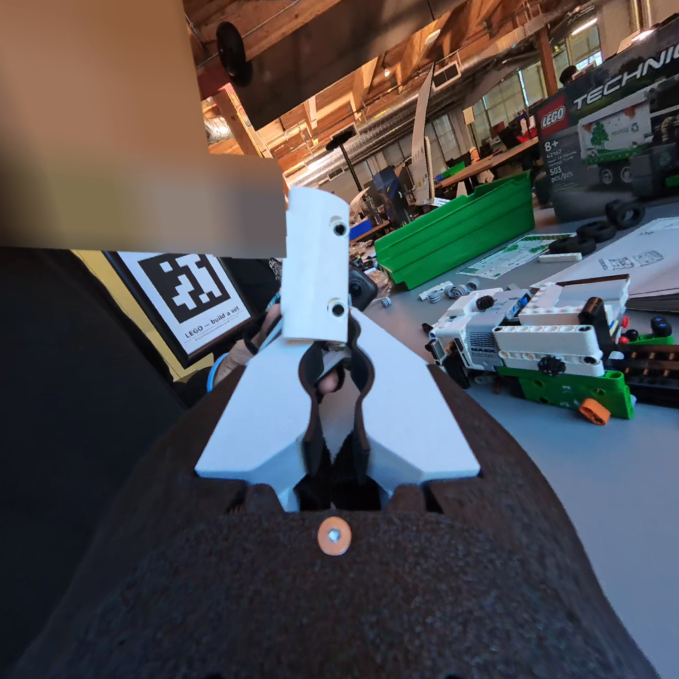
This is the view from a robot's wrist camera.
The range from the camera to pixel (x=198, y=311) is 672mm.
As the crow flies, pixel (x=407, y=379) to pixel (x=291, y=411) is 37mm.
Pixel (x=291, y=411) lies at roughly 78mm from the camera.
